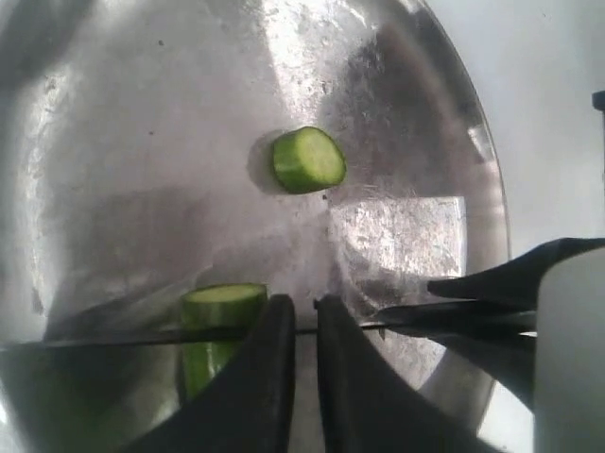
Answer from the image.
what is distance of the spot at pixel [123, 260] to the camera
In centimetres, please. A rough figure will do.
Depth: 13 centimetres.
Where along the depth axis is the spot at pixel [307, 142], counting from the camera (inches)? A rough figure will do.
The camera is 7 inches from the spot at pixel [307, 142].
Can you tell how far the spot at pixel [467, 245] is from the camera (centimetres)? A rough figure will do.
Maybe 25 centimetres.
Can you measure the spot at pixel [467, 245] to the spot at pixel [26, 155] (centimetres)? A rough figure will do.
About 21 centimetres, straight-line.
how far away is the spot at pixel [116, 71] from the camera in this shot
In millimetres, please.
141 millimetres or so.
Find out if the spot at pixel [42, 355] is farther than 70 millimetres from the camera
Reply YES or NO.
YES.
